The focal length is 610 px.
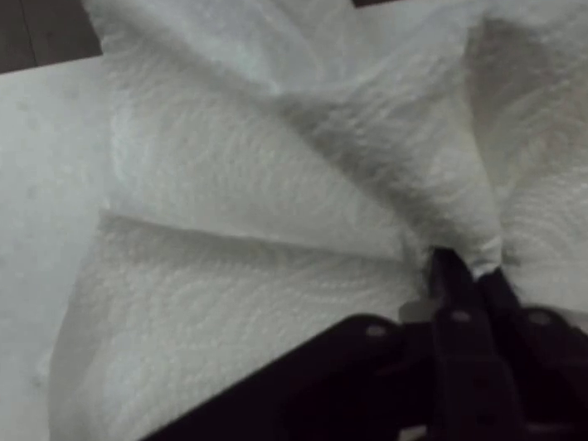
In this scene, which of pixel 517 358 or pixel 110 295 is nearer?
pixel 517 358

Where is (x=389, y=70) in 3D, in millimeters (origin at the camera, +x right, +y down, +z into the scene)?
(22, -35, 141)

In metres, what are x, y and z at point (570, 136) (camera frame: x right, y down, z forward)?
(0.068, -0.021, 0.143)

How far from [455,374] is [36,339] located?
0.476ft

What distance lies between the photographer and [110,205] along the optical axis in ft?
0.579

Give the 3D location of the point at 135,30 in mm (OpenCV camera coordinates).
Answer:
(-39, -47, 156)

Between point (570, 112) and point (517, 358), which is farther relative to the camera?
point (570, 112)

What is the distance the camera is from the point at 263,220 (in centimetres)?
16.2

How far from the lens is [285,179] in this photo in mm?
158

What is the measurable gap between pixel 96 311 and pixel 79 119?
54 millimetres

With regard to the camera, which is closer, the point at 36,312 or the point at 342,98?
the point at 342,98

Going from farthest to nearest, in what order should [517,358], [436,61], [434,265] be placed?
[434,265] → [436,61] → [517,358]

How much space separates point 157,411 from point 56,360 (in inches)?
1.45

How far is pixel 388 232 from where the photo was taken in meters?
0.156

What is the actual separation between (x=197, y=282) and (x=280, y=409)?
0.256 ft

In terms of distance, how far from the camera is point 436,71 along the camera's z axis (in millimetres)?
137

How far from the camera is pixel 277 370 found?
108mm

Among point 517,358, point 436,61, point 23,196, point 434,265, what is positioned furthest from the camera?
point 23,196

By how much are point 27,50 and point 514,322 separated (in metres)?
1.157

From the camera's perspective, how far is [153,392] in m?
0.173

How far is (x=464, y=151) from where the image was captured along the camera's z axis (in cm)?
14.5

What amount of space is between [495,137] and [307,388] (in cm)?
8.0

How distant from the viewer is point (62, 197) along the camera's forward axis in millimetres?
186
